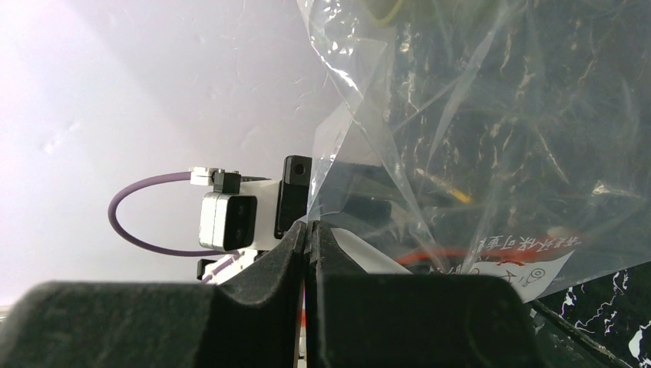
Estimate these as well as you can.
| shallower of point (601, 337) and point (84, 15) | Point (601, 337) |
| point (612, 216) vs point (28, 215) nearer | Point (612, 216) |
| which nearer point (282, 313) or point (133, 149) | Point (282, 313) |
| Distance (point (612, 216), point (28, 215)) | 38 in |
| depth of point (172, 84) | 27 in |
